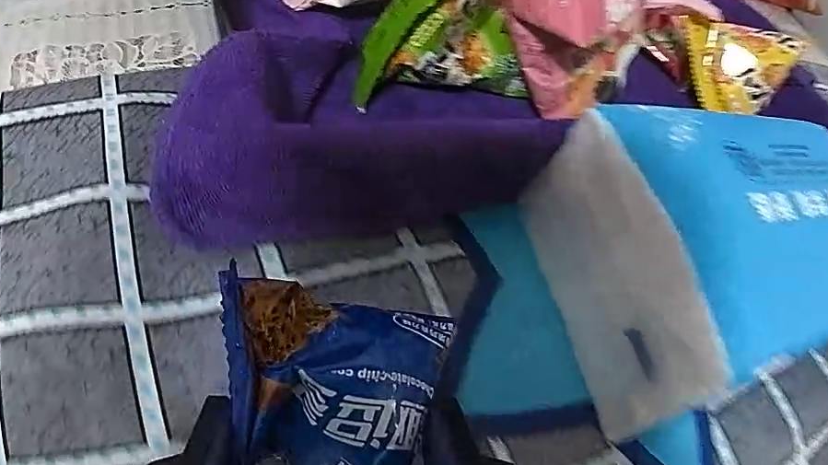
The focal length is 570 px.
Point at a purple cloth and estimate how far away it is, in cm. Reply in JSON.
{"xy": [265, 150], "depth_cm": 14.2}
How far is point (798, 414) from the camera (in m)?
0.162
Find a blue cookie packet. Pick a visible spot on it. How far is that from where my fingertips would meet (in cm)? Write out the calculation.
Where the fingertips would meet: pixel (331, 417), depth ≈ 13.1 cm
Blue cookie packet: pixel (327, 387), depth ≈ 11.0 cm
Ahead = object depth - fingertip depth = 11.0 - 13.1 = -2.1 cm
Right of the fingertips ≈ -0.1 cm
Down from the fingertips ≈ -1.2 cm
Straight-line distance = √(ahead² + right² + down²) = √((-2.1)² + (-0.1)² + (-1.2)²) = 2.4 cm
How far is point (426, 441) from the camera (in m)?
0.108
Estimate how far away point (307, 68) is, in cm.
18.6
